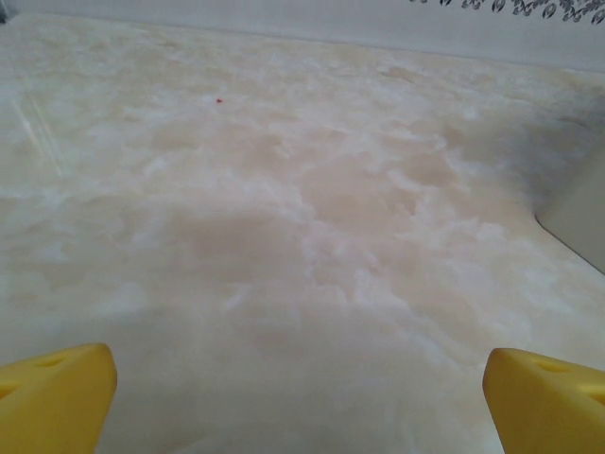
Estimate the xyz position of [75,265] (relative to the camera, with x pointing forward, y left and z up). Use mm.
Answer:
(173, 104, -17)

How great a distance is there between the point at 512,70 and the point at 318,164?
0.286 metres

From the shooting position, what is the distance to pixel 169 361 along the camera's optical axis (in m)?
0.148

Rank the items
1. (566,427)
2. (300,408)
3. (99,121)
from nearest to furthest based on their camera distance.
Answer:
1. (566,427)
2. (300,408)
3. (99,121)

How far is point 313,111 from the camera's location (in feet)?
0.946

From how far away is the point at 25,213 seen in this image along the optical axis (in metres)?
0.191

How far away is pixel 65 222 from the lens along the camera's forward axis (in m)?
0.189

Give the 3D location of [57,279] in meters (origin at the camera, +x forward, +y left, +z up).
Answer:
(0.167, 0.109, -0.022)

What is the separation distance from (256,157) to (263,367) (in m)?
0.138

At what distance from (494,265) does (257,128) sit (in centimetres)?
17.6

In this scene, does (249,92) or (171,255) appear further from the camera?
(249,92)

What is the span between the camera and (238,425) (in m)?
0.136

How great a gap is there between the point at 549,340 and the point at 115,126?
280mm

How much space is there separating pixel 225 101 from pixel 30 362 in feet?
0.789

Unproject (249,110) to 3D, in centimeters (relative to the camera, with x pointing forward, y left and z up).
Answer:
(27.9, 3.5, 9.0)

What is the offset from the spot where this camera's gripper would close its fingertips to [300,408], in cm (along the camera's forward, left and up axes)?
(4.8, -0.1, -3.4)

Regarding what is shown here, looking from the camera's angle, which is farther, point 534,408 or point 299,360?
point 299,360

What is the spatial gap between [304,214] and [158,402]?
119 mm

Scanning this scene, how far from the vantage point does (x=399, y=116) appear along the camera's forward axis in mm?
297

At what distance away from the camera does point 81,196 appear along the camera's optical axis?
0.665 ft

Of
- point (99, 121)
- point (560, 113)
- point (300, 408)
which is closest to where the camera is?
point (300, 408)

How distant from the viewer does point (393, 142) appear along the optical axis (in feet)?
0.892

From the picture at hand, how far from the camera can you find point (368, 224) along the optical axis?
212 millimetres

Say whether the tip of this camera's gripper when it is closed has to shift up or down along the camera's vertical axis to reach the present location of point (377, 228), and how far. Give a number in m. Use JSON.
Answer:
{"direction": "up", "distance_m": 0.035}

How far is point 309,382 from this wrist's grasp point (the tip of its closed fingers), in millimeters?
62

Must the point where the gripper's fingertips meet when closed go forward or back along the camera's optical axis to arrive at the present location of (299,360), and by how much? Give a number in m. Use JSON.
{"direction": "forward", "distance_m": 0.061}

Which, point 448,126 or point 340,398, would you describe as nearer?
point 340,398
